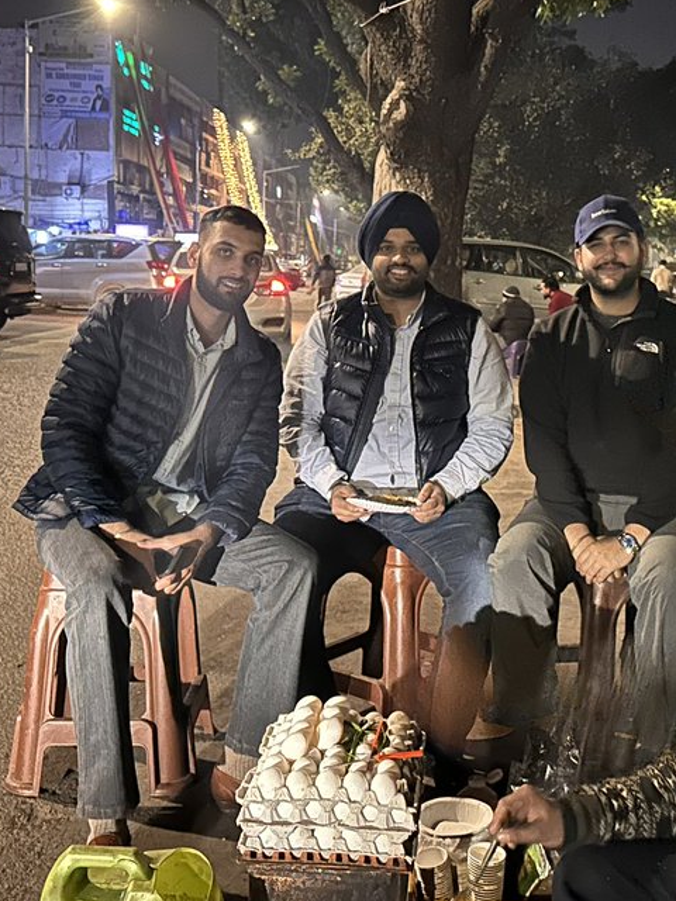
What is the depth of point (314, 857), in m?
2.684
